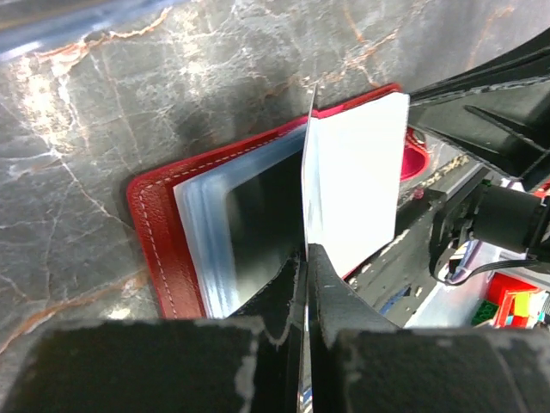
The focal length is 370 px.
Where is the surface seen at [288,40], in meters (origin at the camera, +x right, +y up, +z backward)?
(0.005, 0.061, -0.137)

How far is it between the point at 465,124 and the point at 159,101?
165 millimetres

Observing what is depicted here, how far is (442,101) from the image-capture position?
19.1 cm

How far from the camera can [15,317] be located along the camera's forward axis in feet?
0.33

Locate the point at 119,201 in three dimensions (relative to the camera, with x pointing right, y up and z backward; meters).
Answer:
(-0.044, 0.001, -0.110)

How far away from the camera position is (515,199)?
34.3 cm

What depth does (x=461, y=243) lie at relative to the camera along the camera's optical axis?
35.3 cm

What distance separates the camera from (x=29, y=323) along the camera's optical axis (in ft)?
0.34

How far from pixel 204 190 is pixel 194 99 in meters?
0.03

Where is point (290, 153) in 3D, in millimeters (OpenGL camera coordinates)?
(7, 22, -154)

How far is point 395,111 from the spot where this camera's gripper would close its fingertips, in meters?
0.09

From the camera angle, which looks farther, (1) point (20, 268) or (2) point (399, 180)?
(2) point (399, 180)

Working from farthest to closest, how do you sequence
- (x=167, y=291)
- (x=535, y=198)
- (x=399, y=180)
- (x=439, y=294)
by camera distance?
(x=439, y=294)
(x=535, y=198)
(x=399, y=180)
(x=167, y=291)

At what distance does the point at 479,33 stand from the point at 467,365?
1.046ft

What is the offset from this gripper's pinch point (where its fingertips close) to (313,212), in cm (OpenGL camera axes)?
(0.5, 1.6, -2.3)

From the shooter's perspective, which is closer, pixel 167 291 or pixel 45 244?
pixel 45 244

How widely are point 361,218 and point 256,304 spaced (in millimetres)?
134

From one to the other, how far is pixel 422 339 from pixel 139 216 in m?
0.10

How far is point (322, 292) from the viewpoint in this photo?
9.5 centimetres

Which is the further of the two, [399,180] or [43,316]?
[399,180]

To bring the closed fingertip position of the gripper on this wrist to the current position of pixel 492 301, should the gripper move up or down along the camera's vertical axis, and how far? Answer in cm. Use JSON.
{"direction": "down", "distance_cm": 16.6}

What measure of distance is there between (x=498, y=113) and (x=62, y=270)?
0.21 m

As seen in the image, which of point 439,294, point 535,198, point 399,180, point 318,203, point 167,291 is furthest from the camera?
point 439,294

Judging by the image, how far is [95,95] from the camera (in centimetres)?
9.7

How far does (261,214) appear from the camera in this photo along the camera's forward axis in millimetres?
152

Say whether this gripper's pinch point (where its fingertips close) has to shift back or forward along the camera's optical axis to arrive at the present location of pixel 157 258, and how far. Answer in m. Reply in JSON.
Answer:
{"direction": "back", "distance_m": 0.025}

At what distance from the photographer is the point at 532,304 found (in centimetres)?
69.5
